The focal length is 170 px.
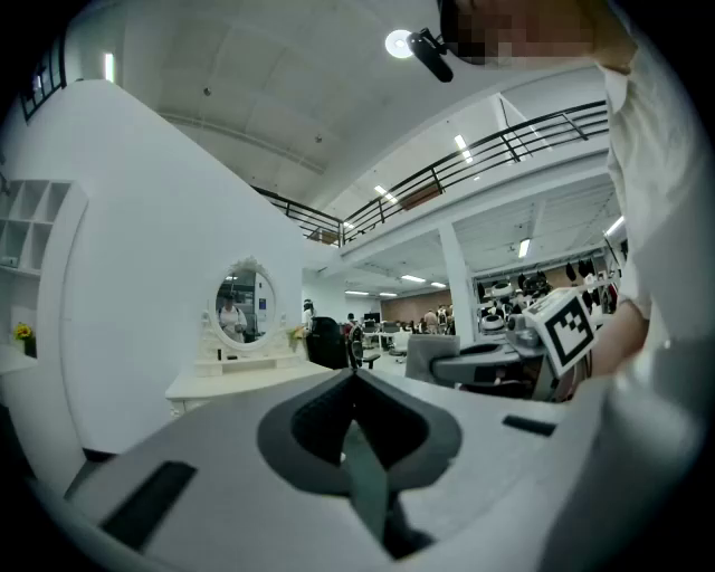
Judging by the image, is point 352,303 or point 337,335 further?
point 352,303

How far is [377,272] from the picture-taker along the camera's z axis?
15.878 ft

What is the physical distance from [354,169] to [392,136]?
1247 mm

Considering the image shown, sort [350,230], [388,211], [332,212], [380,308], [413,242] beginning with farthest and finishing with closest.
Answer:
1. [380,308]
2. [332,212]
3. [350,230]
4. [388,211]
5. [413,242]

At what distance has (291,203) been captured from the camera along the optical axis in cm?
351.5

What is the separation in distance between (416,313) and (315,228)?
428.1 cm

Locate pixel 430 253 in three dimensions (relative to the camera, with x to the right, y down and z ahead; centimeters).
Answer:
(184.9, -80.8, 394.4)

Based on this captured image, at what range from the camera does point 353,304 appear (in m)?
5.390

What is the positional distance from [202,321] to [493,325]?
2.979m

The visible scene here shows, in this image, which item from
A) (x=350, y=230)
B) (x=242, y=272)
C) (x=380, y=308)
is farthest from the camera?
(x=380, y=308)

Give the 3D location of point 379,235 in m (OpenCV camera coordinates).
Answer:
(0.457, -0.997, 3.234)

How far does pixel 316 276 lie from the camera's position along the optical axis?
4.743 metres

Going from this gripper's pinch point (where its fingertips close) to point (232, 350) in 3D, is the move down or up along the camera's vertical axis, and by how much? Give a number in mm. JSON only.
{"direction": "down", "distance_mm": 408}

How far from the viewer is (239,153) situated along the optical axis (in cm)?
348.6

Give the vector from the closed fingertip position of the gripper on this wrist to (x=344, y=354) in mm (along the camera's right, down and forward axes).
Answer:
(-102, 517, 1217)

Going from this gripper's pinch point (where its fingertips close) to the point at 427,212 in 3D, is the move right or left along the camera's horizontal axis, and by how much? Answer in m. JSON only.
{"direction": "right", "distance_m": 1.147}

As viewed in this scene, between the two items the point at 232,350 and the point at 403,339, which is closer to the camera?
the point at 232,350

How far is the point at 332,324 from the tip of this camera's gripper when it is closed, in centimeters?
136.9

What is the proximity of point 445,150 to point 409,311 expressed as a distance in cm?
496.7

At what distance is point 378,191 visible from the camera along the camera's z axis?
4.447m

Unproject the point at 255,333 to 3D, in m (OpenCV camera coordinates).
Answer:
(-0.788, 0.376, 1.179)

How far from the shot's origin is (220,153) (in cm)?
323.4

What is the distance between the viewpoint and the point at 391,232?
3075 millimetres

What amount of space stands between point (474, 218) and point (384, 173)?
2.952 metres

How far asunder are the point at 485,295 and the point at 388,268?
9.937 feet

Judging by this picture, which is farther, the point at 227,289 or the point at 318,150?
the point at 318,150

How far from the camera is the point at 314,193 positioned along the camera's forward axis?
4881mm
